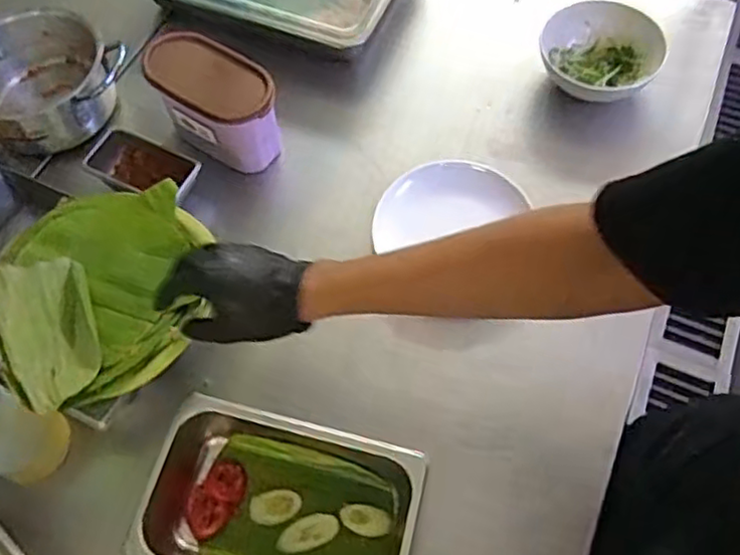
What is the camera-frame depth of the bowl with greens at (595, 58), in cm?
92.7
